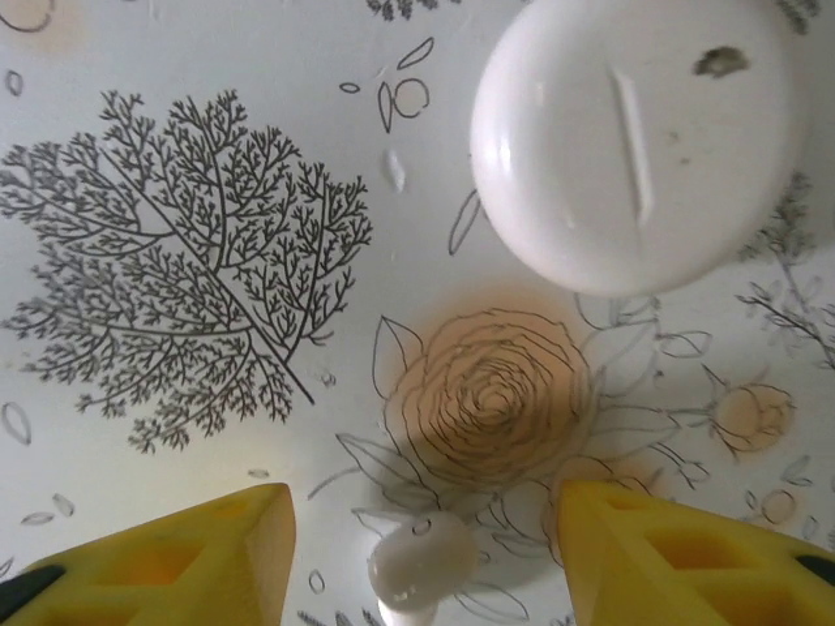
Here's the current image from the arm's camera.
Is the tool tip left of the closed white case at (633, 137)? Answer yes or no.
Yes
